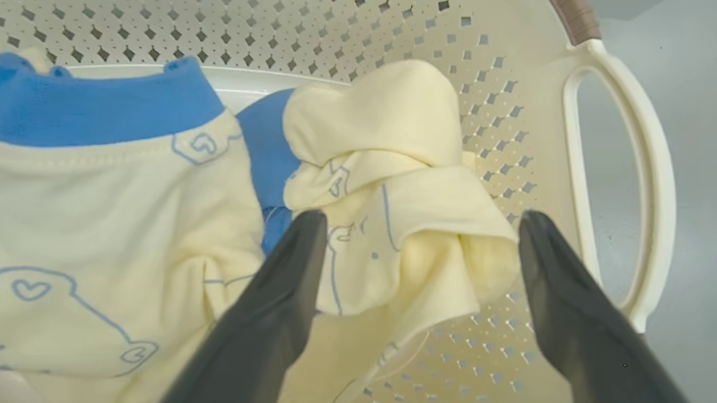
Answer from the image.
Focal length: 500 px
- Tell me the distance from the camera to the clothes located at (x=58, y=204).
- approximately 178 millimetres
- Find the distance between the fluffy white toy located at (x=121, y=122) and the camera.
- fluffy white toy not visible
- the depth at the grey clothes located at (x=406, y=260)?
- not in view
